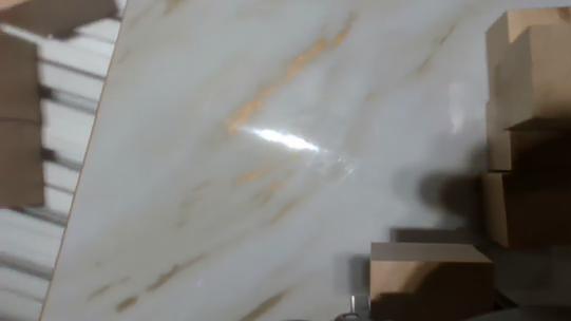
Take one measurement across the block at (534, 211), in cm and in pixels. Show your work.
Actual span ≈ 4.8 cm
Edges: (534, 172), (534, 248)
Span in pixels = 248 − 172 = 76 px
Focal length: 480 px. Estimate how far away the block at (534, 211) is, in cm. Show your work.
Depth = focal length × actual span / span in pixels = 480 × 4.8 / 76 = 30.3 cm
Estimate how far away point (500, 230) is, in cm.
31.3
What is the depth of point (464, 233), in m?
0.35
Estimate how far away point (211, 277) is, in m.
0.36
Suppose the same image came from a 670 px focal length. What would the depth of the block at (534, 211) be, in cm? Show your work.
Depth = focal length × actual span / span in pixels = 670 × 4.8 / 76 = 42.3 cm
